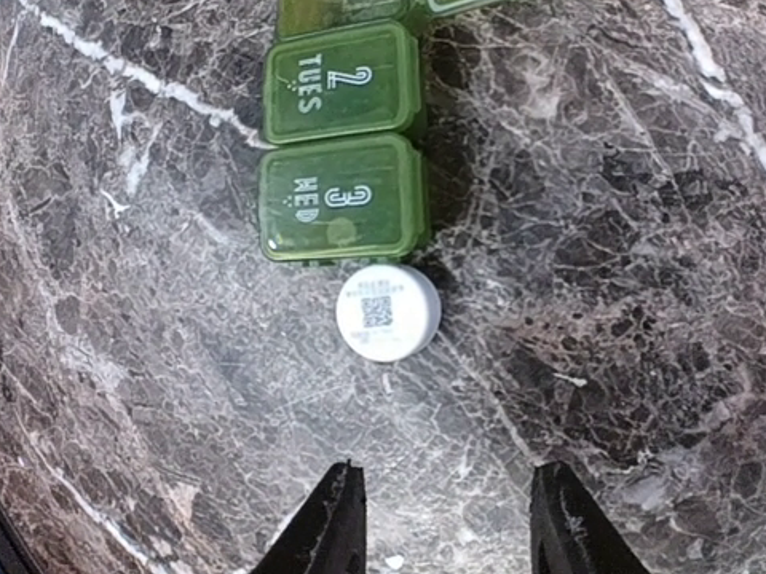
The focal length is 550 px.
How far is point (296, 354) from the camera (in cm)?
15.3
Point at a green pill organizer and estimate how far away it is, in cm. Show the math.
Location: (339, 200)
Opposite edges: (338, 139), (346, 258)
Size in the image = √((346 − 338)² + (258 − 139)²) = 119 px
Actual size ≈ 2.8 cm
Distance = focal length × actual size / size in the image = 550 × 2.8 / 119 = 12.9 cm
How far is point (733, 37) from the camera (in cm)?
13.3
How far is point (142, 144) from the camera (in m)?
0.175
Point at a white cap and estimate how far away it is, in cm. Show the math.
Location: (388, 303)
Opposite edges: (337, 314), (439, 314)
Size in the image = 439 − 337 = 102 px
Actual size ≈ 2.7 cm
Distance = focal length × actual size / size in the image = 550 × 2.7 / 102 = 14.6 cm
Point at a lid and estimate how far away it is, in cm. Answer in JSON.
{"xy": [339, 82], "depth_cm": 13.1}
